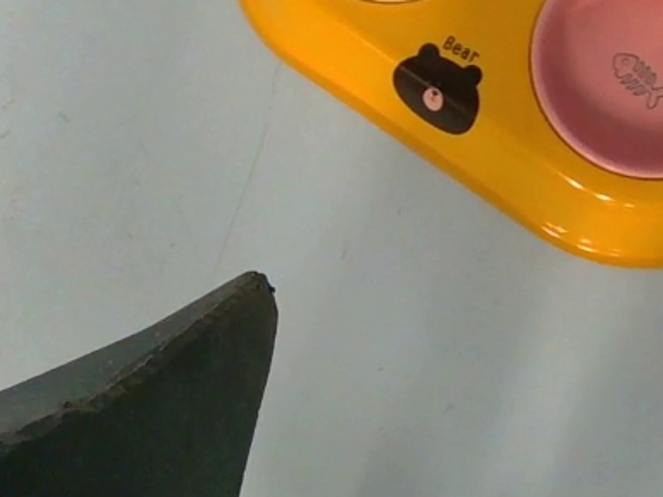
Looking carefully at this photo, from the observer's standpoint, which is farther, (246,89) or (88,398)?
(246,89)

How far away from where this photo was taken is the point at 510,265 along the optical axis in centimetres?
41.0

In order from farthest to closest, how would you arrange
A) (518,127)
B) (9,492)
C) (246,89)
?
1. (246,89)
2. (518,127)
3. (9,492)

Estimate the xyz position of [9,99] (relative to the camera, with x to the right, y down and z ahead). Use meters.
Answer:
(-0.189, -0.090, 0.477)

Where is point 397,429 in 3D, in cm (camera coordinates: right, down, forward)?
(3.8, 10.0, 41.6)

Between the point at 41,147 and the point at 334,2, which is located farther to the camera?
the point at 41,147

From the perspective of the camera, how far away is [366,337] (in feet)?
1.390

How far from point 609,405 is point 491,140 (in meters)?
0.161

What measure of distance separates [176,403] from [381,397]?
0.319 meters

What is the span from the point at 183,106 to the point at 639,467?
13.13 inches

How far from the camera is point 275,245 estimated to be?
1.437 ft

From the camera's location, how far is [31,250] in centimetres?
46.7

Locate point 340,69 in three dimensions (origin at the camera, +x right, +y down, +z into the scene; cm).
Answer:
(0.6, -10.2, 41.7)

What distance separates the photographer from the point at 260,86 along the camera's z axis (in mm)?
447

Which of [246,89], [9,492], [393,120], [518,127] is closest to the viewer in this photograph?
[9,492]

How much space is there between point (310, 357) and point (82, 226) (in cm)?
15.5

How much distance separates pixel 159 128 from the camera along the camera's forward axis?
45.7cm

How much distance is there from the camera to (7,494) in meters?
0.075

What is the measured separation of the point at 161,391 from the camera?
0.105 metres

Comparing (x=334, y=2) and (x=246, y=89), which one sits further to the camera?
(x=246, y=89)

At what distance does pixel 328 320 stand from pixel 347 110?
0.122m

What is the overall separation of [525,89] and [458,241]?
3.76 inches

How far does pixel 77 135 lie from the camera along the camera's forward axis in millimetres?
467
